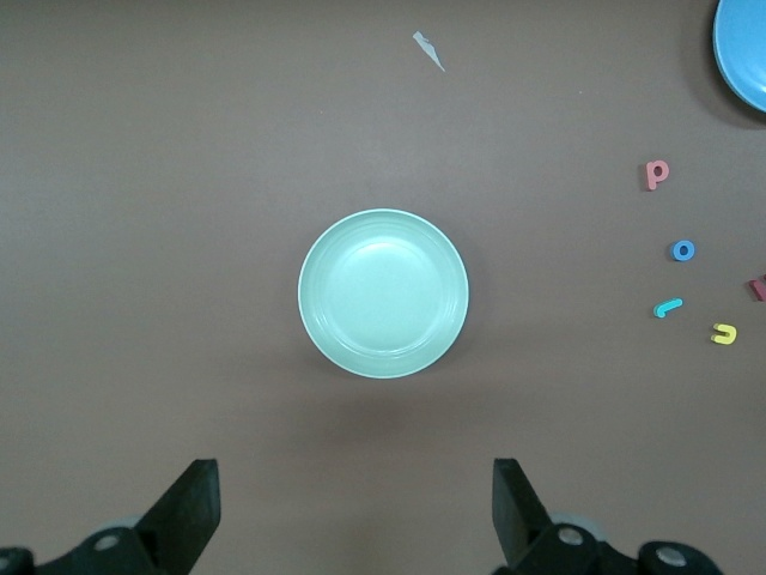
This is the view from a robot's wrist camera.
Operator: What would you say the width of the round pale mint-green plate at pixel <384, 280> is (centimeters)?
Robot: About 19.6 centimeters.
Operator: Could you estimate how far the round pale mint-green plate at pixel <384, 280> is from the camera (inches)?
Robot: About 21.8 inches.
